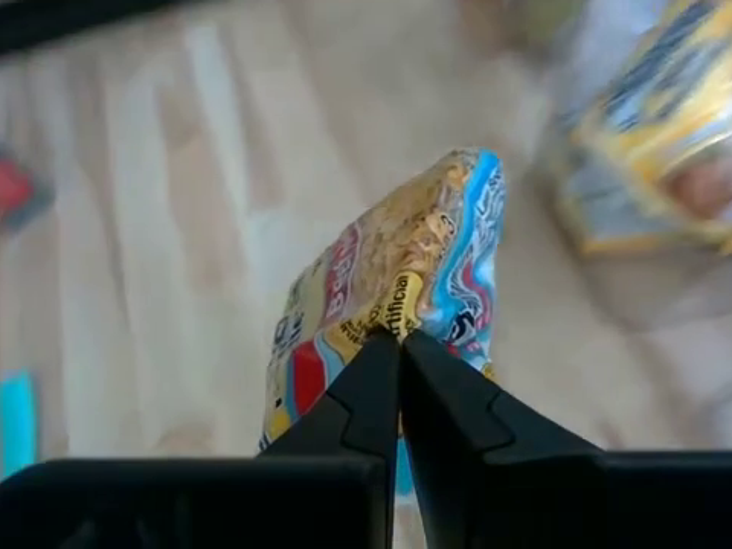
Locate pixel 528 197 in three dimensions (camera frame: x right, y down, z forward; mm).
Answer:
(116, -55, 356)

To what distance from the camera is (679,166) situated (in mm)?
259

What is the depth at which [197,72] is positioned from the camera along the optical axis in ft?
1.469

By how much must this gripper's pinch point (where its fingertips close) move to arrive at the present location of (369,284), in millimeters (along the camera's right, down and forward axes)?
(-8, -15, 14)

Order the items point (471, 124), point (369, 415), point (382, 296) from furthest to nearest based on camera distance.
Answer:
point (471, 124) → point (382, 296) → point (369, 415)

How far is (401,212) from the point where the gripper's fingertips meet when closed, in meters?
0.045

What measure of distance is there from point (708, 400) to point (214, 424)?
288 mm

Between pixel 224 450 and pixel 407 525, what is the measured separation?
0.370ft

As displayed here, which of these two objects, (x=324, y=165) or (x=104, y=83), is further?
(x=104, y=83)

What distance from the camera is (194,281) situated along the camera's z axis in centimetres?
34.6

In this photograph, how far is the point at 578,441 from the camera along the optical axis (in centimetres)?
6.3

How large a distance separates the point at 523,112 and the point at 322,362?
13.38 inches

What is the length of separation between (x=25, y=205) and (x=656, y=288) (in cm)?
45.1

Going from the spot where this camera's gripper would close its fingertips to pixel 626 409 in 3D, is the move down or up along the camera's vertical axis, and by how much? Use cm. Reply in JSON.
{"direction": "down", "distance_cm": 5.9}

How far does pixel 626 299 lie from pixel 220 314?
0.263m

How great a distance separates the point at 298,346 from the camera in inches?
5.22

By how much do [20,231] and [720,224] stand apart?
46.9 centimetres

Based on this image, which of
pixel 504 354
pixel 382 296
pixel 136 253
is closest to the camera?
pixel 382 296

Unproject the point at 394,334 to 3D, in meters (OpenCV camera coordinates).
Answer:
(0.006, 0.013, 0.106)

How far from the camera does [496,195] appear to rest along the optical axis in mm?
136

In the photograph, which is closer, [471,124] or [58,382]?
[58,382]

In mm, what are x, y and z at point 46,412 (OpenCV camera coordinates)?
(-202, 88, 310)

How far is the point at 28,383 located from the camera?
1.016 feet

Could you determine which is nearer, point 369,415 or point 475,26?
point 369,415

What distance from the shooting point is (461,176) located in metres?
0.134

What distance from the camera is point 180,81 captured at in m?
0.444

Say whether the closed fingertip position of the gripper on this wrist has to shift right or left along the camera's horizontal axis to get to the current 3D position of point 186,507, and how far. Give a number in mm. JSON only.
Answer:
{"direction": "left", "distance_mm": 22}
